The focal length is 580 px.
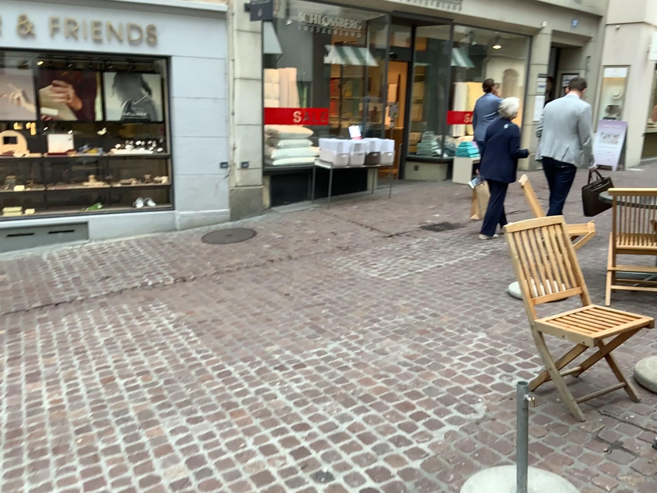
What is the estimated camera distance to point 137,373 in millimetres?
3626

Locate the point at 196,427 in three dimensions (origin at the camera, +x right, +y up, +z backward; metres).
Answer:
(-0.67, -0.92, -2.91)

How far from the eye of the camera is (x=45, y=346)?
4183 millimetres

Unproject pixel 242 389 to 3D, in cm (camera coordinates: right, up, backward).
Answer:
(-49, -82, -330)

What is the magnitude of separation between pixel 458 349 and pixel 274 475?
1.63 m

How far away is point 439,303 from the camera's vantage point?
15.0ft

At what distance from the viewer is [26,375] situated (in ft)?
12.1

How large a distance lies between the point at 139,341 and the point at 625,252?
3646 millimetres

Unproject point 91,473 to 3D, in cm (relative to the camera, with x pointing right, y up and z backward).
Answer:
(-107, -102, -259)

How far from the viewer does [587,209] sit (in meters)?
4.43

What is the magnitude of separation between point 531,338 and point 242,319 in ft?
6.99

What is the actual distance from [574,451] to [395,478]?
79 centimetres

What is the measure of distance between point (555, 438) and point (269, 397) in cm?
147

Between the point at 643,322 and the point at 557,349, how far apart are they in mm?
768

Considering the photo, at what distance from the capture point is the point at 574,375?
10.1ft

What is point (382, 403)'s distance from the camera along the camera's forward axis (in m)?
3.03

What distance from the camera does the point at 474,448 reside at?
8.42ft

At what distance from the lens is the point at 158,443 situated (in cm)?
278
